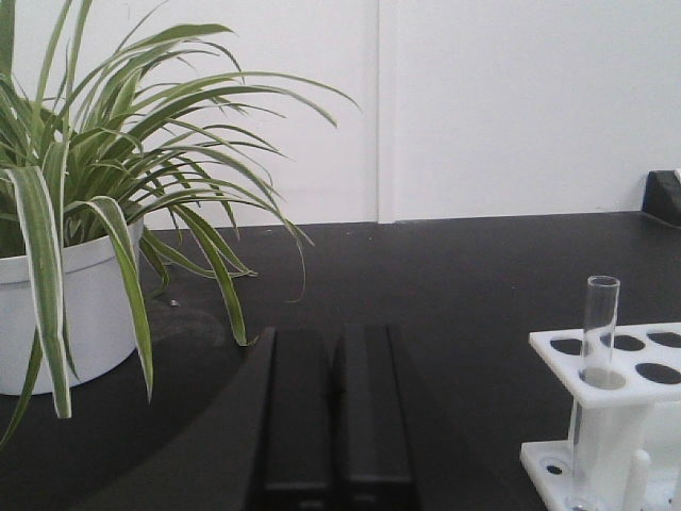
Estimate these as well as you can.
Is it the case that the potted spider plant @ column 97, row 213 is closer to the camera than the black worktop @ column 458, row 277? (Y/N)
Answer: Y
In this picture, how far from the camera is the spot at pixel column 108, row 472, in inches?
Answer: about 14.1 inches
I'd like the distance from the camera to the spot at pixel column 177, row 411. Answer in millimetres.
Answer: about 416 millimetres
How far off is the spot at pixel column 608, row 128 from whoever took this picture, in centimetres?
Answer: about 84.7 centimetres
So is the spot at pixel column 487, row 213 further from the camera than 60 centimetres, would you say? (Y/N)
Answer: Y
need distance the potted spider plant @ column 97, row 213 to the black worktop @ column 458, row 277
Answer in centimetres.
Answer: about 44.0 centimetres
